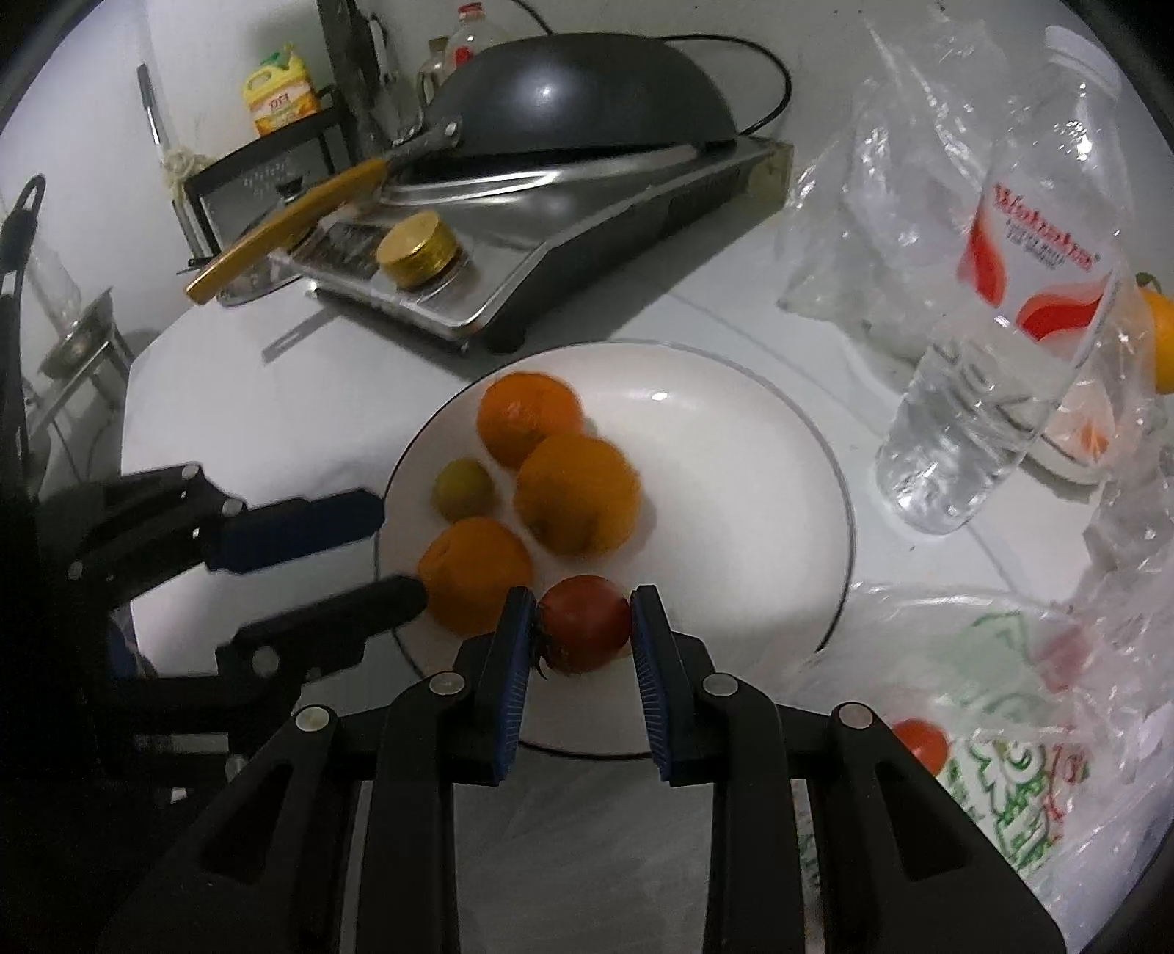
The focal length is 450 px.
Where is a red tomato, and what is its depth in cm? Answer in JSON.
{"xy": [585, 614], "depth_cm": 10.9}
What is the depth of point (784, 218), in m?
0.220
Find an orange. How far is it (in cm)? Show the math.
Pixel: (523, 409)
Edges: (481, 439), (569, 387)
Size in the image = sqrt((569 - 481)^2 + (439 - 387)^2) = 102 px
Actual size: about 4.0 cm
Depth = focal length * actual size / size in the image = 450 * 4.0 / 102 = 17.6 cm
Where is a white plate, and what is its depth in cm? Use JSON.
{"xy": [743, 538], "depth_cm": 16.8}
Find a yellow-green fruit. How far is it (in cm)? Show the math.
Pixel: (462, 492)
Edges: (431, 496), (492, 482)
Size in the image = sqrt((492 - 431)^2 + (496 - 482)^2) = 63 px
Actual size: about 2.5 cm
Depth = focal length * actual size / size in the image = 450 * 2.5 / 63 = 17.9 cm
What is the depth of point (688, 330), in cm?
26.3
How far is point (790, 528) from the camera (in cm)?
15.7
